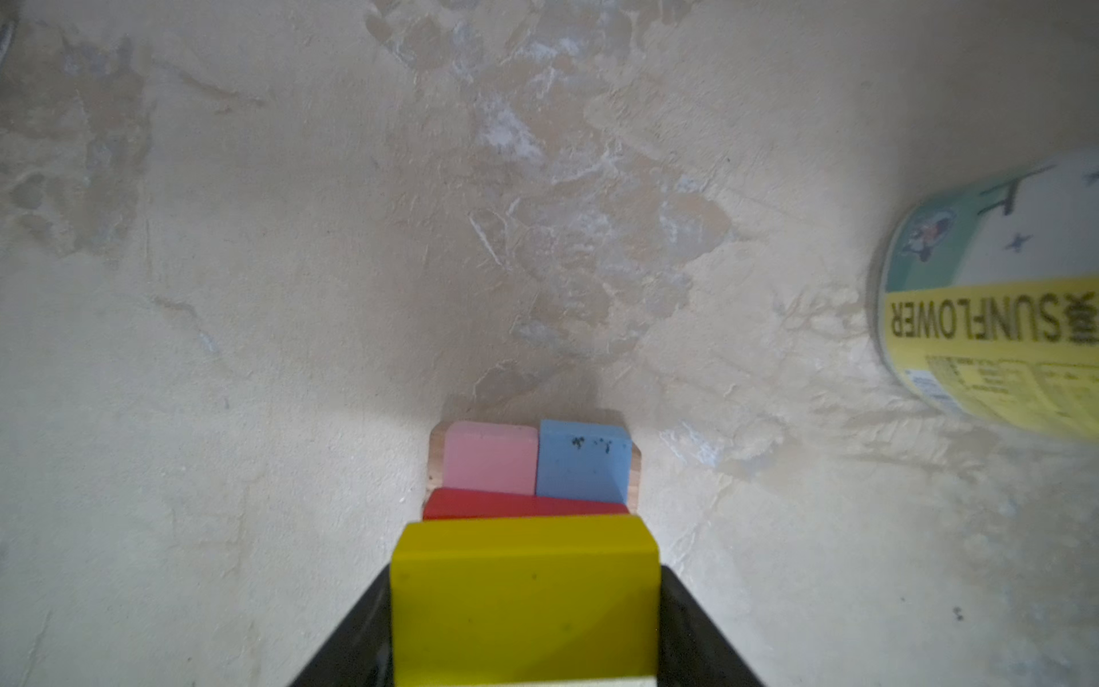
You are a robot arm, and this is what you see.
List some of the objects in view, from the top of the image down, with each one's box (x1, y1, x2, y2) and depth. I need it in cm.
- blue block: [535, 420, 632, 504]; 12.0 cm
- pink block: [442, 421, 539, 495]; 12.0 cm
- red block: [422, 487, 628, 520]; 11.1 cm

